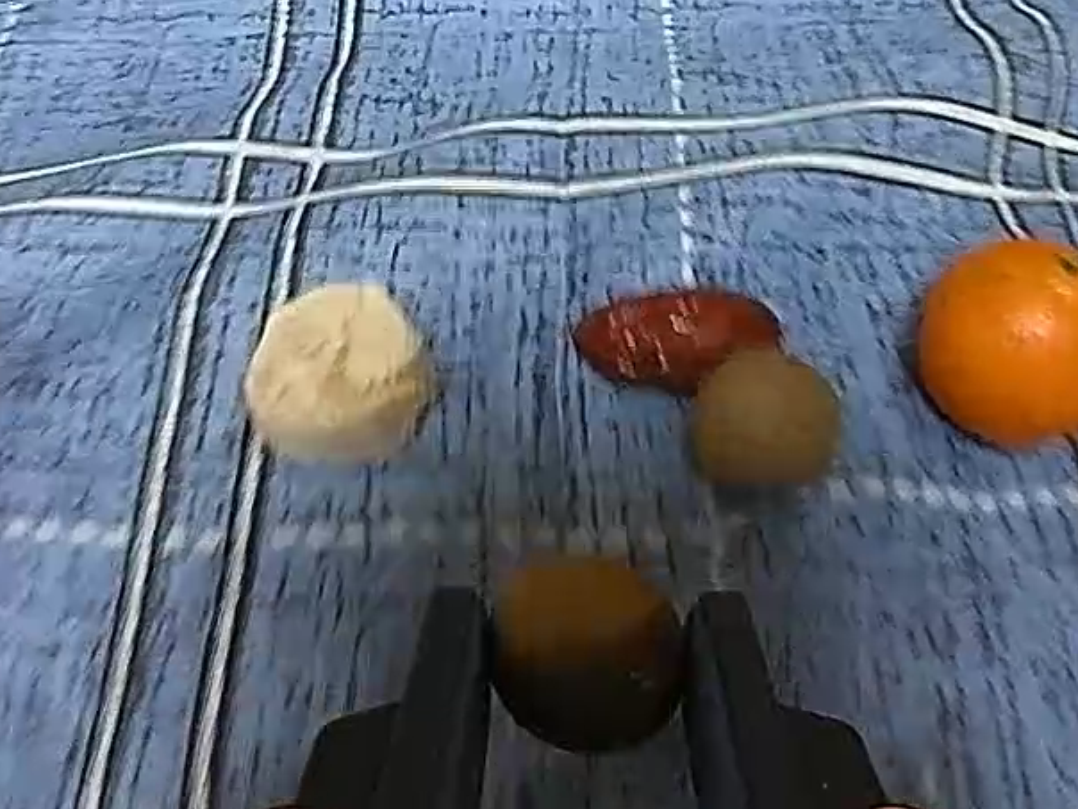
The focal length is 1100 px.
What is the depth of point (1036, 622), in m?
0.150
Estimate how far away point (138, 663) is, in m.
0.143
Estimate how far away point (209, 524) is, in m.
0.158
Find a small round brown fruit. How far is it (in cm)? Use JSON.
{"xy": [588, 650], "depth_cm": 11.1}
